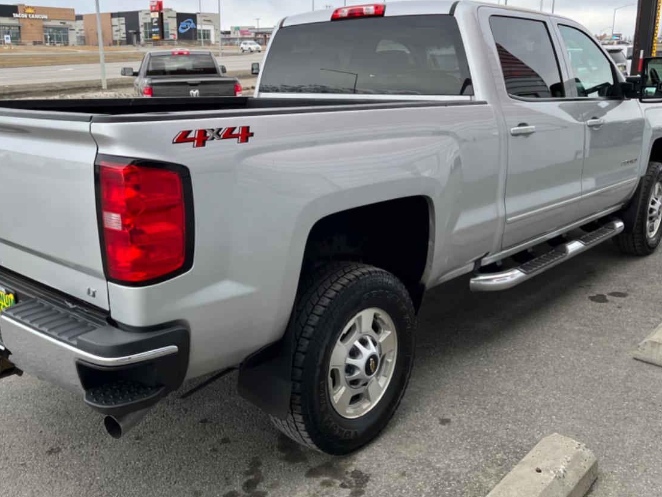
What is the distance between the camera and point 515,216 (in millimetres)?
3839

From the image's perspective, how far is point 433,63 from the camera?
3.82 meters

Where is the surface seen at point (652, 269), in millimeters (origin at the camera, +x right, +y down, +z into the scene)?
(2587, 167, 5599)

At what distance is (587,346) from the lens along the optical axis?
4136 mm

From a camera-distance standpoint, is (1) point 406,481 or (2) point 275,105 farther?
(2) point 275,105

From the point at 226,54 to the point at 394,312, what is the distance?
63936 millimetres

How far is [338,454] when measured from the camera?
9.67 feet

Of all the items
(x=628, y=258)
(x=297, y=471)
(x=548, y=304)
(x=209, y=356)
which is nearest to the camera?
(x=209, y=356)

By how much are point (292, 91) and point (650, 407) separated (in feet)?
8.95

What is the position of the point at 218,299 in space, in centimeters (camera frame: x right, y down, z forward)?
(-39, 17, 232)

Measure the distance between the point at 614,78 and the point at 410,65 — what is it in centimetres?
198

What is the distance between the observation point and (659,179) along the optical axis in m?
5.74

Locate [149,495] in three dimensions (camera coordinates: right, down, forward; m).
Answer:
(-0.73, 0.99, 2.73)

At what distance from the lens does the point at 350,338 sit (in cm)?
289

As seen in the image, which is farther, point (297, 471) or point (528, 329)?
point (528, 329)

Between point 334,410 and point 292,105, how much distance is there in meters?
1.98

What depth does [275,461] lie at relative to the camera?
298cm

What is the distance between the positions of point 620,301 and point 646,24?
12.8m

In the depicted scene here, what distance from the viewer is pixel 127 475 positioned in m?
2.86

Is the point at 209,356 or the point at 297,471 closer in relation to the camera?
the point at 209,356

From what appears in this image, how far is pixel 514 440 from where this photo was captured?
3.12 meters

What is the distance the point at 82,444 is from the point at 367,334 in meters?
1.39

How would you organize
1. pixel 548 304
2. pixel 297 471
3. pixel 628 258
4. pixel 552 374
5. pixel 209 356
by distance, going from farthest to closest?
pixel 628 258
pixel 548 304
pixel 552 374
pixel 297 471
pixel 209 356
